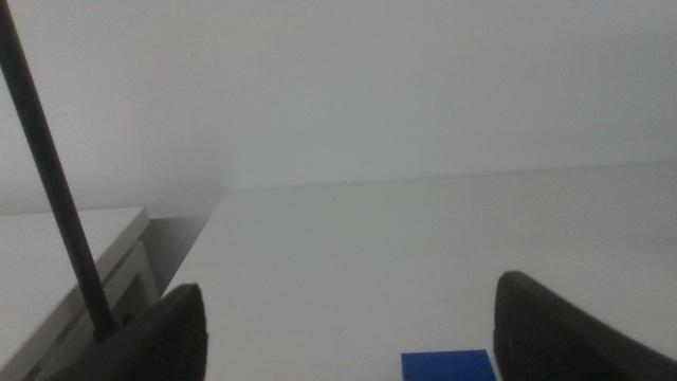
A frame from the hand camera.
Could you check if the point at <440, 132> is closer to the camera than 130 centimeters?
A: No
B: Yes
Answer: B
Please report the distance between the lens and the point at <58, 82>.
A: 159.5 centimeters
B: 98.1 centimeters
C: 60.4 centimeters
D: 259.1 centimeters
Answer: C
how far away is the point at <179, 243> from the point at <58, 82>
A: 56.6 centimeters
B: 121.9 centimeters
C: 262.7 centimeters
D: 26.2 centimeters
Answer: D
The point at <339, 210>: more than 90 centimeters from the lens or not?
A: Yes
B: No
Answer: B
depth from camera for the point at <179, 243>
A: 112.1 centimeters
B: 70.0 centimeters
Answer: B
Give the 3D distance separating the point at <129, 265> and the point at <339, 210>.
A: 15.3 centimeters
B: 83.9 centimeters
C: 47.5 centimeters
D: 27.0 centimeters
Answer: D
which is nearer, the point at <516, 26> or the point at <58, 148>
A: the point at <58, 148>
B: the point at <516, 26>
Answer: B
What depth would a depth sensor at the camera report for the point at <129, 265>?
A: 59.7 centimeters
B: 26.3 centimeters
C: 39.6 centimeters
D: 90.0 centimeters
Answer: A
